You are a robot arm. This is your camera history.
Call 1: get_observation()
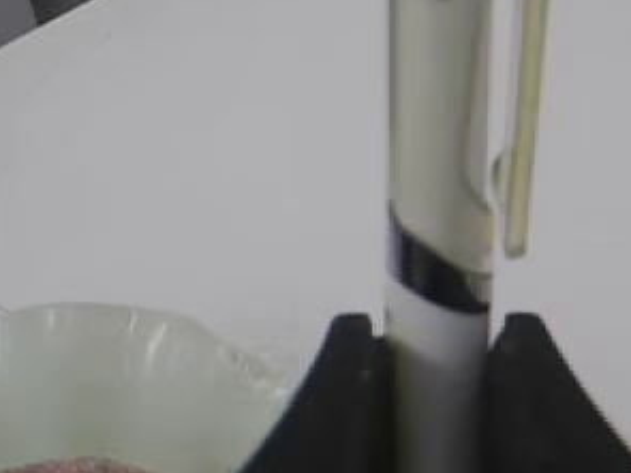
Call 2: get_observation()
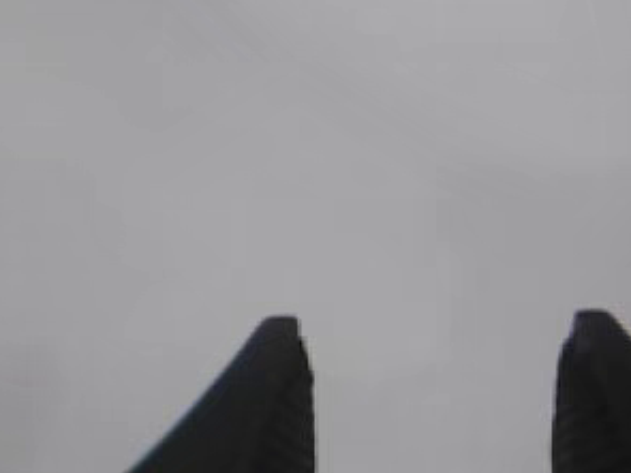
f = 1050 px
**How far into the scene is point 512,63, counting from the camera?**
about 33.5 centimeters

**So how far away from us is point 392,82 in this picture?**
about 32.9 centimeters

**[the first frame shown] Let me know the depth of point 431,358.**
about 11.0 centimeters

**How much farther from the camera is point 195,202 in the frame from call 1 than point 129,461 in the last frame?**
24.5 centimeters

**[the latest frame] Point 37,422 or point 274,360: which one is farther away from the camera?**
point 37,422

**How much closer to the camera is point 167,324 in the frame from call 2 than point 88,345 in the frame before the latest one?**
9.4 centimeters

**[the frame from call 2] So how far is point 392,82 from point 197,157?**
about 6.4 centimeters

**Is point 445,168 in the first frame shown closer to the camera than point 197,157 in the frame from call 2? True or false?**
true

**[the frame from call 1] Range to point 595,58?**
about 62.7 centimeters

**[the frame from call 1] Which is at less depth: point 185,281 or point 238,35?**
point 185,281

